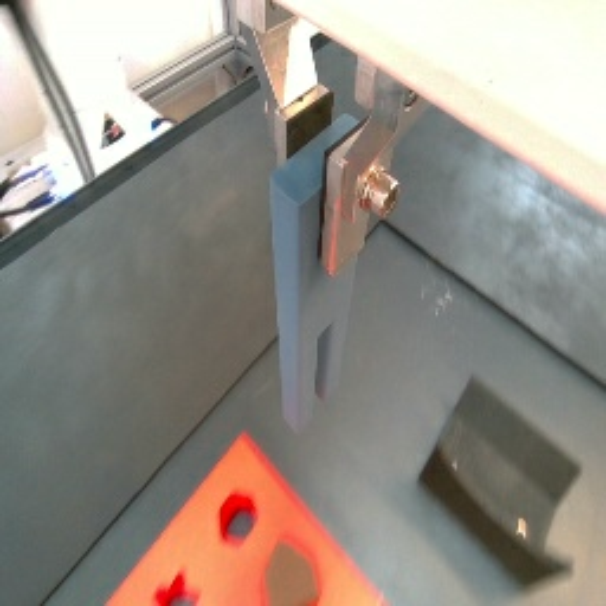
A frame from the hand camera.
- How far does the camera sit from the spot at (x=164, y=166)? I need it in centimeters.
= 40.1
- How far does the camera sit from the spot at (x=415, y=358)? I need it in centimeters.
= 47.2
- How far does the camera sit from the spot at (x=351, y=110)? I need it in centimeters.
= 54.8
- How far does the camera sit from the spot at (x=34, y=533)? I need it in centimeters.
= 33.6
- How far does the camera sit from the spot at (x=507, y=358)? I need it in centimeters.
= 47.1
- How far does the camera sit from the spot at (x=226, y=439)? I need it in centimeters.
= 42.1
